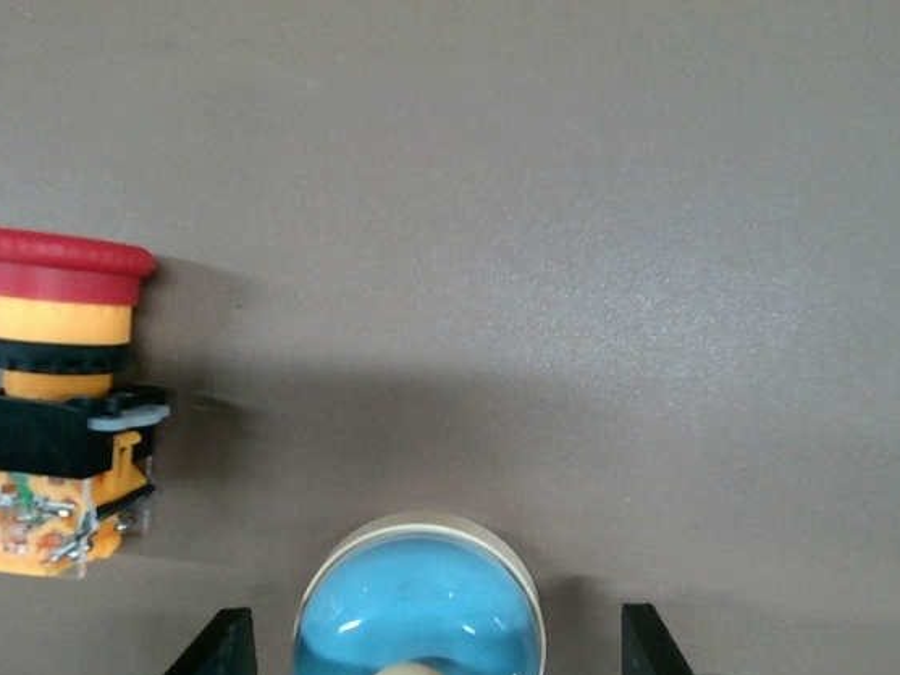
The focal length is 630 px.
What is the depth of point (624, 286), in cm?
16.3
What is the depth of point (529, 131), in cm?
16.1
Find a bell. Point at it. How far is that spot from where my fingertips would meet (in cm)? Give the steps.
Where the fingertips would meet: at (437, 617), depth ≈ 16.4 cm
Bell: at (58, 356), depth ≈ 13.7 cm
Forward = object depth - fingertip depth = 13.7 - 16.4 = -2.7 cm
Right of the fingertips ≈ -8.2 cm
Down from the fingertips ≈ -6.7 cm
Total distance = √(forward² + right² + down²) = √((-2.7)² + (-8.2)² + (-6.7)²) = 10.9 cm
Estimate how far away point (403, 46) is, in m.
0.16
